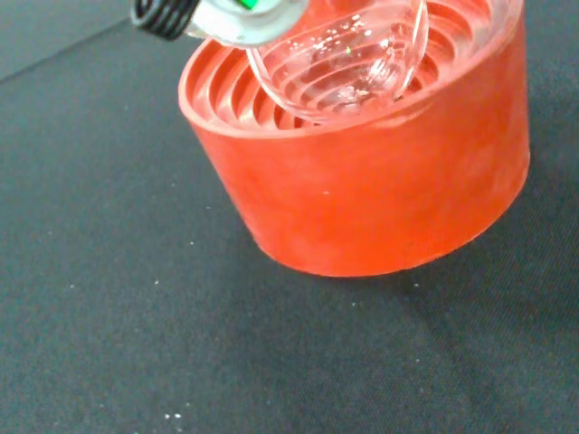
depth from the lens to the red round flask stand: 13.1 cm
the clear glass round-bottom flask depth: 14.9 cm
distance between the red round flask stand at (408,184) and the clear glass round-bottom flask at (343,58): 4.2 cm
